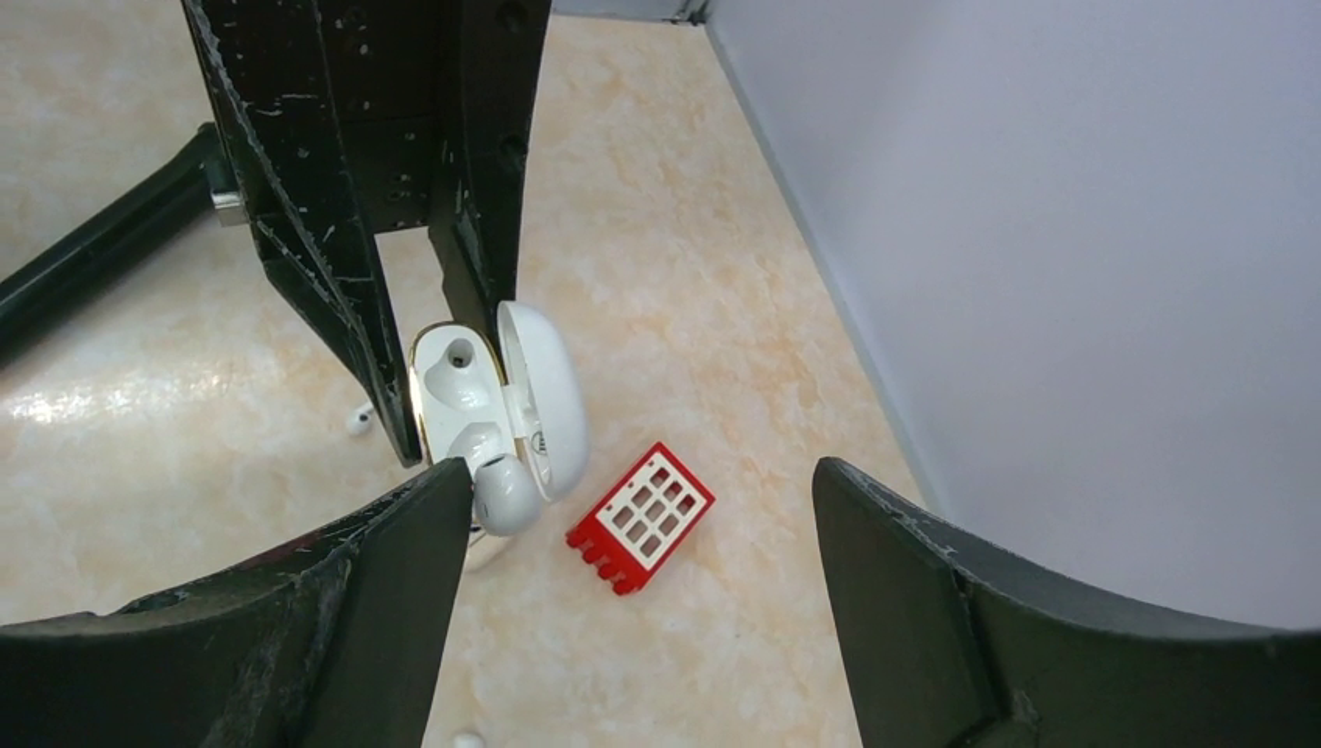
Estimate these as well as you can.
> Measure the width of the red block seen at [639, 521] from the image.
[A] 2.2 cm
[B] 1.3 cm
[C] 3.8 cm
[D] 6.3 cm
D
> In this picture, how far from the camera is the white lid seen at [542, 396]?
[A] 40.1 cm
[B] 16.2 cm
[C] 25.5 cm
B
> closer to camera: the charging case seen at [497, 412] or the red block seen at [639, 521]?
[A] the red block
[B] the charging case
B
